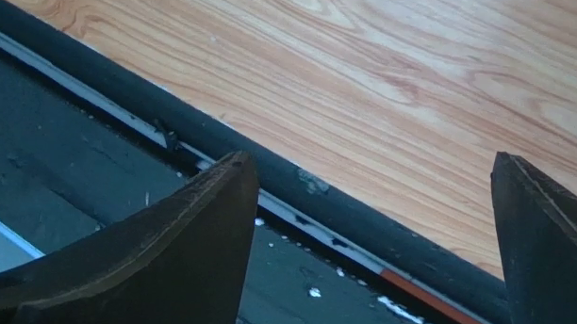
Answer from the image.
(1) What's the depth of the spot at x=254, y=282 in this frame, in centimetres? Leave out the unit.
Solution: 31.8
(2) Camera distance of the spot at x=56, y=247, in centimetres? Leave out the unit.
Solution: 40.3
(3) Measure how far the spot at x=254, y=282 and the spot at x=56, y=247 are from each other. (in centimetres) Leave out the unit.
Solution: 15.1
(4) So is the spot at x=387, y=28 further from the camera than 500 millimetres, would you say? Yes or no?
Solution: No
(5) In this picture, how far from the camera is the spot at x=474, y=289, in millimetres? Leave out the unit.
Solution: 267
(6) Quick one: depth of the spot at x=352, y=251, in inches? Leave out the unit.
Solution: 11.6
